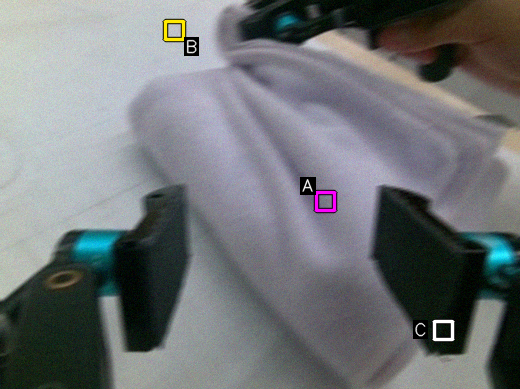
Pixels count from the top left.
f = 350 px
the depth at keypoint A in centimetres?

16.9 centimeters

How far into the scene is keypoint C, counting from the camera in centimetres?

7.4 centimeters

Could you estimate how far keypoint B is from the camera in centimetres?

34.0 centimeters

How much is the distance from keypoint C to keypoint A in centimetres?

9.8 centimeters

